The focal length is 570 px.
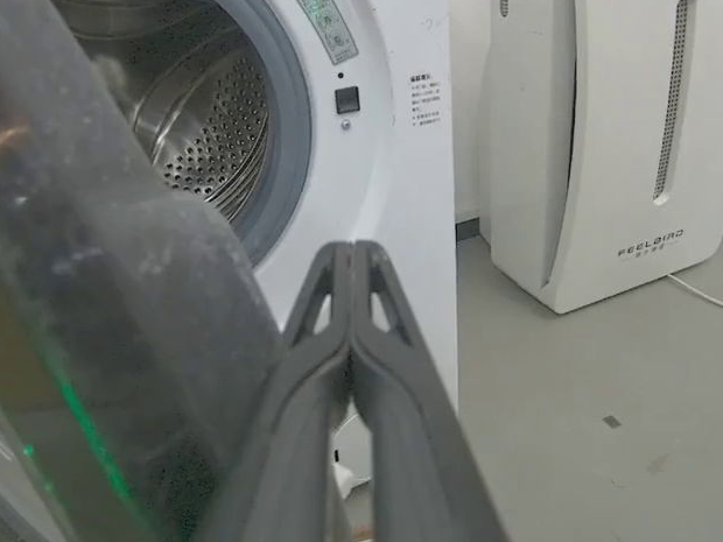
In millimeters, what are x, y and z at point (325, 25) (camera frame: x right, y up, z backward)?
(-30, 203, -454)

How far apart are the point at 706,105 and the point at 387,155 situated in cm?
62.2

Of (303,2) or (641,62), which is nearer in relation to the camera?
(303,2)

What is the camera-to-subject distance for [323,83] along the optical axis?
18.78 inches

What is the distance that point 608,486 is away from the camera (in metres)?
0.696

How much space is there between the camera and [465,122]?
3.614ft

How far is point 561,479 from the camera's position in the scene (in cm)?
71.0

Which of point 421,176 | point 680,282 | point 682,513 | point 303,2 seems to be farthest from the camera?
point 680,282

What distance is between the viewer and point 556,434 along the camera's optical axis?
0.771m

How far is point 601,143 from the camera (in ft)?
2.654

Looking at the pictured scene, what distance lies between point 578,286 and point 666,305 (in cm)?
16.5

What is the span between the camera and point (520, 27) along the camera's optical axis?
2.652 ft

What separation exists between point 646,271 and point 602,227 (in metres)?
0.172

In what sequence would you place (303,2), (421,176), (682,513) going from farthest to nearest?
(682,513), (421,176), (303,2)

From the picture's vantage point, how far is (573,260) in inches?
36.01

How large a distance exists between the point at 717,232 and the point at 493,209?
405 millimetres

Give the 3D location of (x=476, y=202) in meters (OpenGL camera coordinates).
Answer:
(0.241, 0.146, -1.203)

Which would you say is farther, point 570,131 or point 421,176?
point 570,131

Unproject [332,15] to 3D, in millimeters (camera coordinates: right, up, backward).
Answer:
(-25, 210, -452)

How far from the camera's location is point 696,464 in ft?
2.313

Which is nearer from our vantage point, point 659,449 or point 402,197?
point 402,197

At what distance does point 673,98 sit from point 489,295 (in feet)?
1.468

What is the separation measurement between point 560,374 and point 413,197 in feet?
1.528
